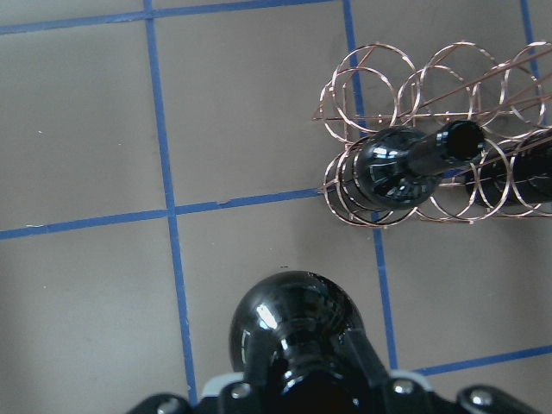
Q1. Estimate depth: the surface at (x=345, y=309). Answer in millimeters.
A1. The range from the camera to the surface at (x=345, y=309) is 202 millimetres.

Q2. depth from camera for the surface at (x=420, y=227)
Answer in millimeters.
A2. The surface at (x=420, y=227) is at a depth of 496 millimetres.

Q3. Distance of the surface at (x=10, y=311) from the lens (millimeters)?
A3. The surface at (x=10, y=311) appears at a camera distance of 454 millimetres.

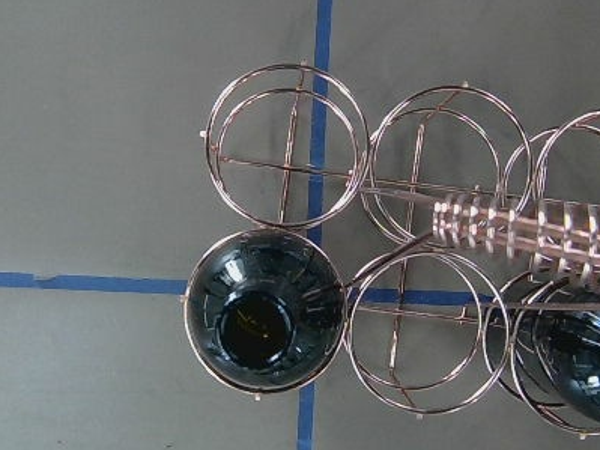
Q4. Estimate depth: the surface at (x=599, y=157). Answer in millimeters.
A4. The range from the camera to the surface at (x=599, y=157) is 475 millimetres.

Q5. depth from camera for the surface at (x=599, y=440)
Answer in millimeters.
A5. The surface at (x=599, y=440) is at a depth of 472 millimetres.

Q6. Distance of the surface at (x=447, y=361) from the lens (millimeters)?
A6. The surface at (x=447, y=361) appears at a camera distance of 473 millimetres.

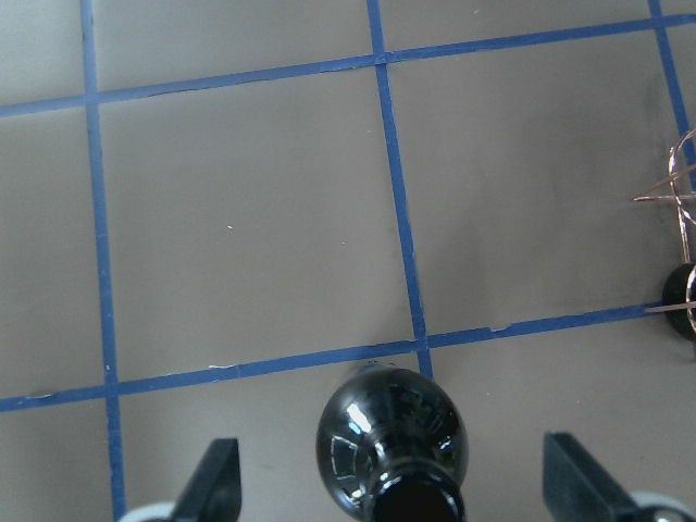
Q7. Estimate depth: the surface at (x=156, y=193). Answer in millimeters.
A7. The range from the camera to the surface at (x=156, y=193) is 408 millimetres.

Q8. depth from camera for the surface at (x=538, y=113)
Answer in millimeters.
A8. The surface at (x=538, y=113) is at a depth of 418 millimetres.

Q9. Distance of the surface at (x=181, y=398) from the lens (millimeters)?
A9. The surface at (x=181, y=398) appears at a camera distance of 386 millimetres.

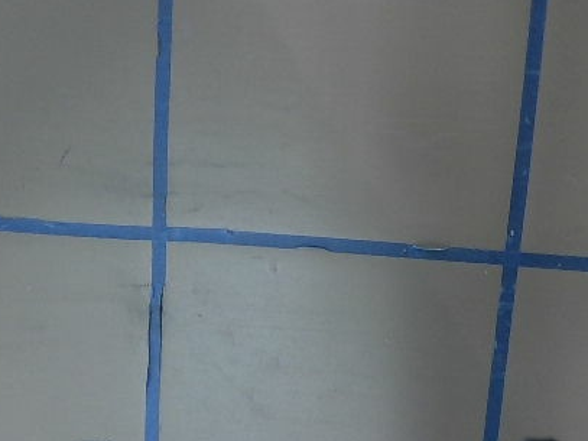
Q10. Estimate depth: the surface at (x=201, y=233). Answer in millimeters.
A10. The range from the camera to the surface at (x=201, y=233) is 464 millimetres.

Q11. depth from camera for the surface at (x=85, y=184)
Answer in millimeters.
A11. The surface at (x=85, y=184) is at a depth of 465 millimetres.

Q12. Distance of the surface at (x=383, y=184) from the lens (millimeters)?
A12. The surface at (x=383, y=184) appears at a camera distance of 450 millimetres.

